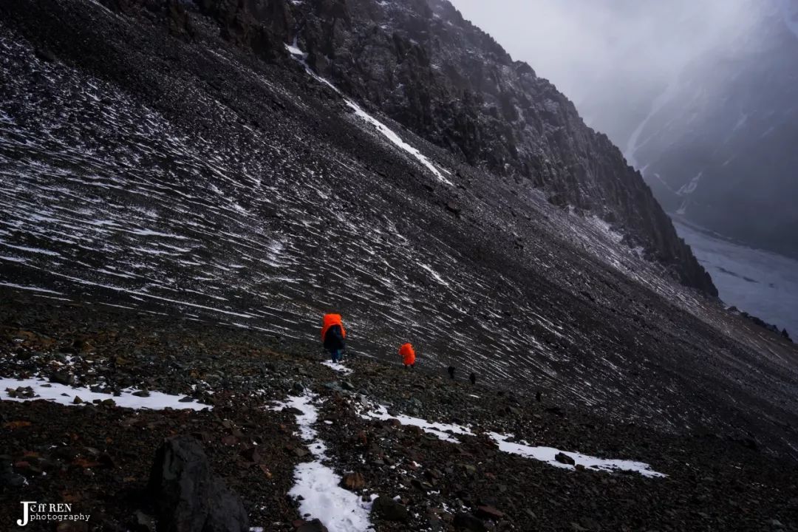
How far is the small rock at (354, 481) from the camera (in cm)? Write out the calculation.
Endpoints: (340, 482), (365, 482)
Physical size ~ 33.5 cm
Size in pixels = 365 - 340 = 25 px
Focal length ~ 470 px
Depth = focal length * physical size / size in pixels = 470 * 33.5 / 25 = 629.8 cm
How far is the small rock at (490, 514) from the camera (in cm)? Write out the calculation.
Endpoints: (475, 510), (504, 516)
Physical size ~ 40.9 cm
Size in pixels = sqrt((504 - 475)**2 + (516 - 510)**2) = 30 px
Depth = focal length * physical size / size in pixels = 470 * 40.9 / 30 = 640.8 cm
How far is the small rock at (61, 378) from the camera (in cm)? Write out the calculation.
Endpoints: (50, 375), (74, 381)
Physical size ~ 38.8 cm
Size in pixels = sqrt((74 - 50)**2 + (381 - 375)**2) = 25 px
Depth = focal length * physical size / size in pixels = 470 * 38.8 / 25 = 729.4 cm
